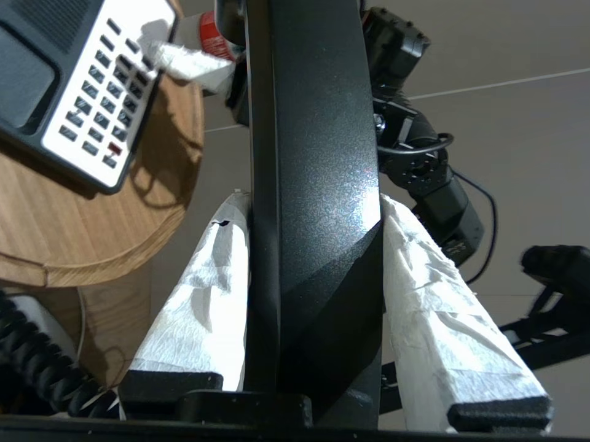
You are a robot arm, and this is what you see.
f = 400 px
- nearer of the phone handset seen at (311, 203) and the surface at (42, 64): the phone handset seen at (311, 203)
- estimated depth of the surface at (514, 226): 95.4 cm
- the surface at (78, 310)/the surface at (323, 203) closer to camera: the surface at (323, 203)
